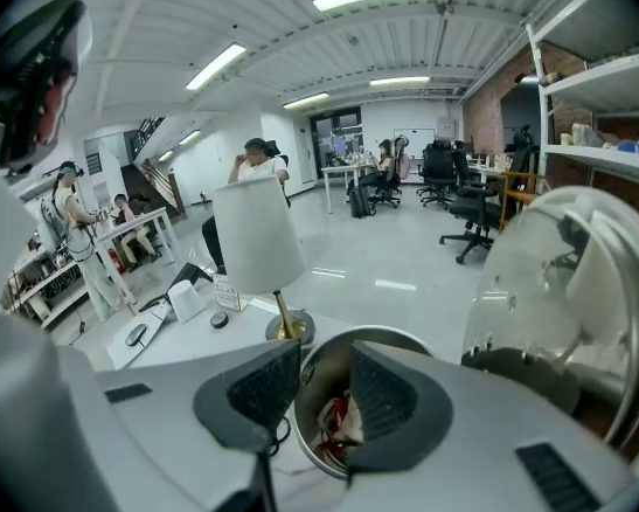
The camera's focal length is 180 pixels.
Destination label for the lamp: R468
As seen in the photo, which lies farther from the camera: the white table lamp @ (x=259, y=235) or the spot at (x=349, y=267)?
spot at (x=349, y=267)
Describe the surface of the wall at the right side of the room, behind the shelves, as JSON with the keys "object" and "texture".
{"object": "wall", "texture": "brick"}
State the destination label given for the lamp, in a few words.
R468
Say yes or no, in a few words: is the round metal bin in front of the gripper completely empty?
No, there are items inside.
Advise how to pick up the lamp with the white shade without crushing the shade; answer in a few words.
Grip its metal stem gently.
